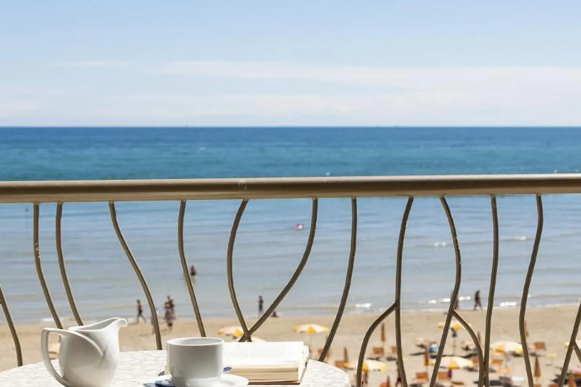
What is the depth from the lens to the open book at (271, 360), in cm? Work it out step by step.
Opposite edges: (223, 360), (308, 360)
Physical span across the line of sight ~ 15.1 cm
Span in the image = 308 - 223 = 85 px
Focal length ~ 950 px
Distance = focal length * physical span / span in the image = 950 * 15.1 / 85 = 168.8 cm
